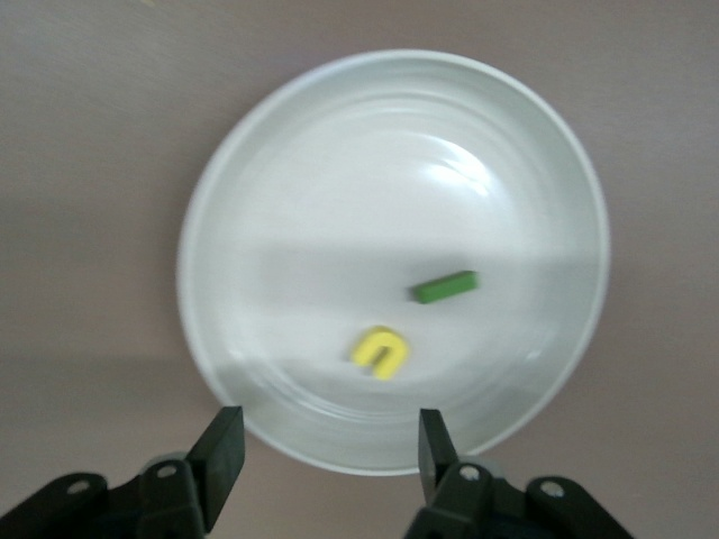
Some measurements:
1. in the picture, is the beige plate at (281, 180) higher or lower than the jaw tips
higher
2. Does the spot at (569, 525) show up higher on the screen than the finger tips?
no
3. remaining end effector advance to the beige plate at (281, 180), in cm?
4.1 cm
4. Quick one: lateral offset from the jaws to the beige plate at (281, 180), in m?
0.025 m to the left
